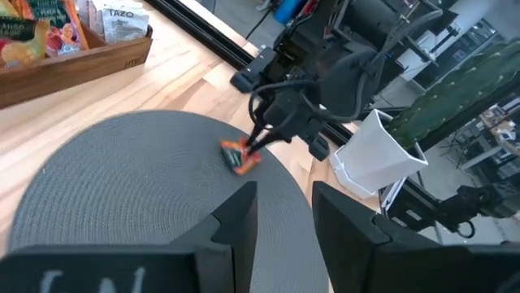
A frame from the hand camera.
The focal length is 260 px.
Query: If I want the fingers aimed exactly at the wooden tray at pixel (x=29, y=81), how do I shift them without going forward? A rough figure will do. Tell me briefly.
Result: Approximately 26 centimeters to the left and 3 centimeters up.
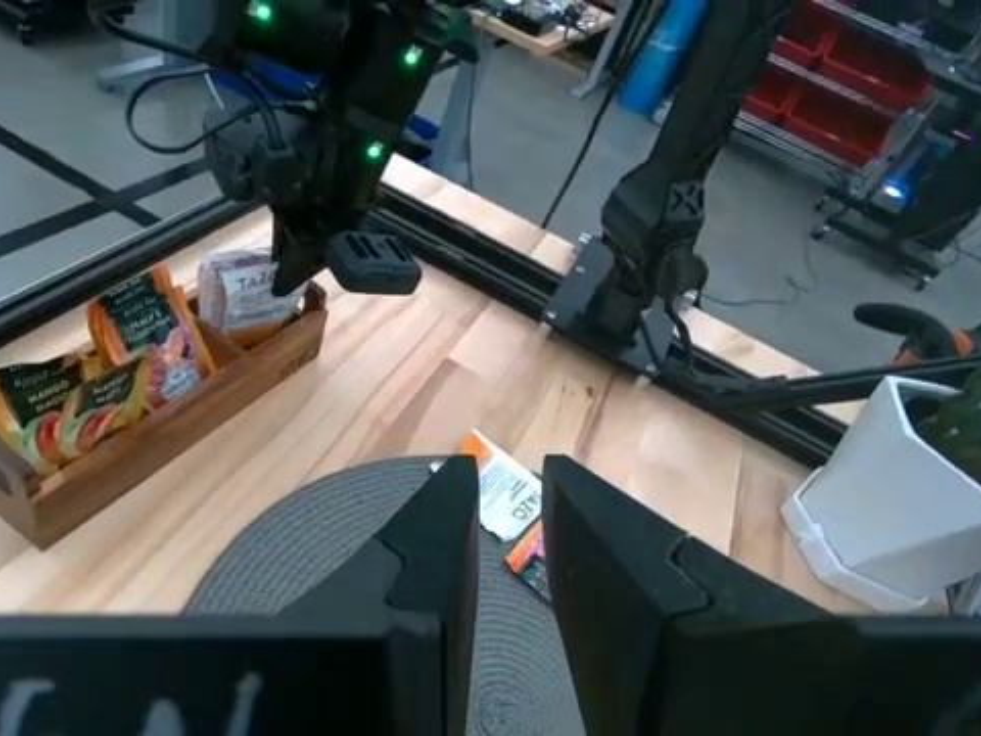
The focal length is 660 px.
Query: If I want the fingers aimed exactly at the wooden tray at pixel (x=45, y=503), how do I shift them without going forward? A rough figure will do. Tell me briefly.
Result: Approximately 23 centimeters to the left and 13 centimeters down.
